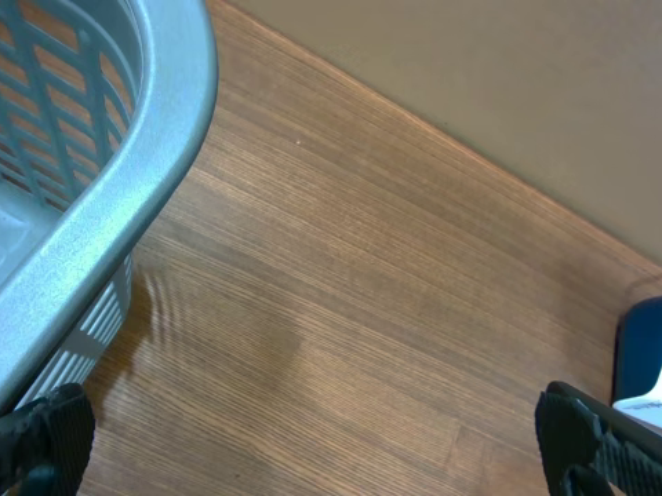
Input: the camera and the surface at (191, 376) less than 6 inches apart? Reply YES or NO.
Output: NO
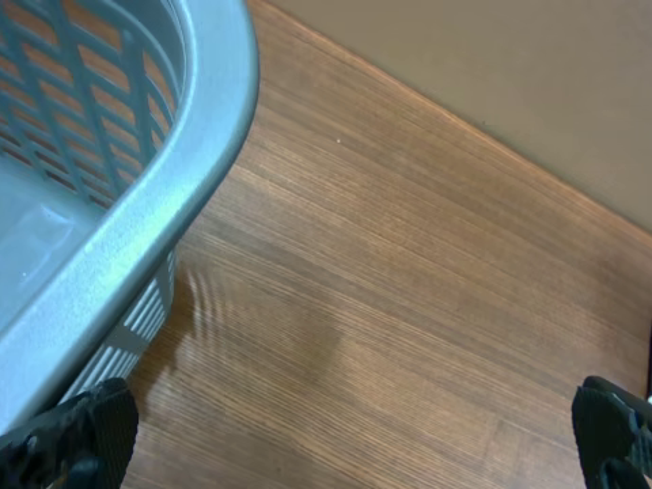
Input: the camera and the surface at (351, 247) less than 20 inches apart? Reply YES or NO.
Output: YES
